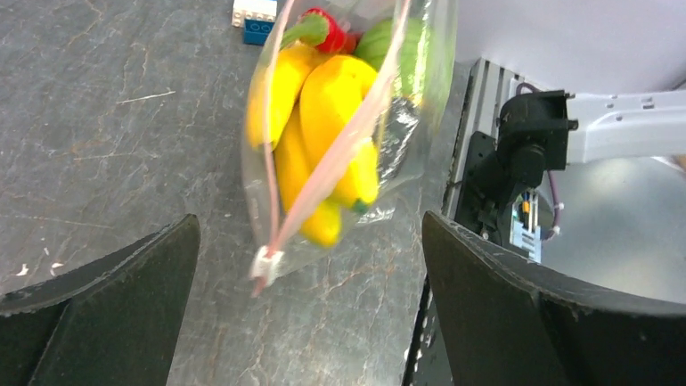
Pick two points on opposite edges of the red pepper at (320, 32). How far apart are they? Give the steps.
True size ≈ 2.3 cm
Edges: (319, 50), (323, 10)
Apparent size = √((323 − 319)² + (50 − 10)²) = 40 px
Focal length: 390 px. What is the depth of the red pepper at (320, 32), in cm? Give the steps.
Distance = focal length × true size ÷ apparent size = 390 × 2.3 ÷ 40 = 22.4 cm
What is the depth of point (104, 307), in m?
0.081
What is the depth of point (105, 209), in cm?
38.1
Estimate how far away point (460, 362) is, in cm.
11.0
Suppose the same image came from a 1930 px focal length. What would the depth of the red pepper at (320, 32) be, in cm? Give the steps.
Distance = focal length × true size ÷ apparent size = 1930 × 2.3 ÷ 40 = 111.0 cm
